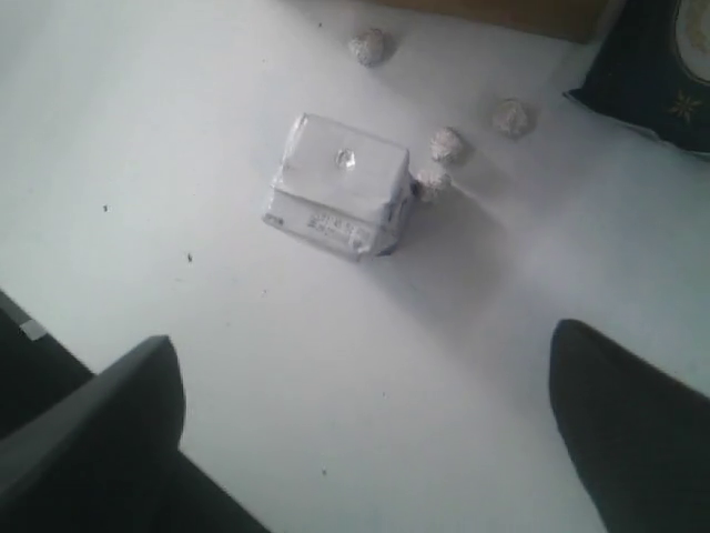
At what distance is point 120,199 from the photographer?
0.32 m

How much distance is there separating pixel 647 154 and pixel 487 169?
0.262ft

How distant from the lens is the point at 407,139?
0.30m

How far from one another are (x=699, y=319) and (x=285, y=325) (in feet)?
0.70

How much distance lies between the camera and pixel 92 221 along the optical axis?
32.5 cm

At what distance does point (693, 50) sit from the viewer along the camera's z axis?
25.7cm

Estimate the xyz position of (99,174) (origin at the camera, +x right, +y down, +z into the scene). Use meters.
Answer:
(-0.150, -0.040, 0.326)

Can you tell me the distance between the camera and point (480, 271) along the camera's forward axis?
0.29 m

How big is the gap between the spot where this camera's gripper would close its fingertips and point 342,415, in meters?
0.19

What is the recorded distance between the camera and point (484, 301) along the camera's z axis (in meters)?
0.29

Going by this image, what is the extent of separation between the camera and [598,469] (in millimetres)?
70

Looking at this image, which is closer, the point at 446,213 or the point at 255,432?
the point at 255,432

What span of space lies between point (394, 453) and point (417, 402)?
3.0 cm

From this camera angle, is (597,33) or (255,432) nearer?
(255,432)

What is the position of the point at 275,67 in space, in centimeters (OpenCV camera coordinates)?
(-4.5, -10.1, 31.5)

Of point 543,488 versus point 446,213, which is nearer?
point 543,488

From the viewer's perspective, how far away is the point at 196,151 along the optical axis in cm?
31.9

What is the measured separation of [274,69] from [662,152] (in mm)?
213

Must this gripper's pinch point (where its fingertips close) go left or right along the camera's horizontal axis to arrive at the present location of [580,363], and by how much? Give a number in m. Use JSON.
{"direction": "right", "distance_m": 0.039}

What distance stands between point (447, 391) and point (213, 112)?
0.670 feet

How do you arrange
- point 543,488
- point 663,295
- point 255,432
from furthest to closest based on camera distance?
point 663,295 > point 255,432 > point 543,488

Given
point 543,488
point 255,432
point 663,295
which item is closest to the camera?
point 543,488

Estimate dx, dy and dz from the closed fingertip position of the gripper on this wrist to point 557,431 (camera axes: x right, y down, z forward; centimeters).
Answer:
(2.8, -0.6, -3.9)

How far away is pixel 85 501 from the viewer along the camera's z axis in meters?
0.07

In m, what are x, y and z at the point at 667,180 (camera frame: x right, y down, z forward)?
(0.160, -0.032, 0.282)

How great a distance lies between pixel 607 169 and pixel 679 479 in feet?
0.80

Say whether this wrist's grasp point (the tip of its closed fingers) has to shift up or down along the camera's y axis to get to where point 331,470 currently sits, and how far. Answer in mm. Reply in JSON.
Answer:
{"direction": "down", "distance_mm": 89}
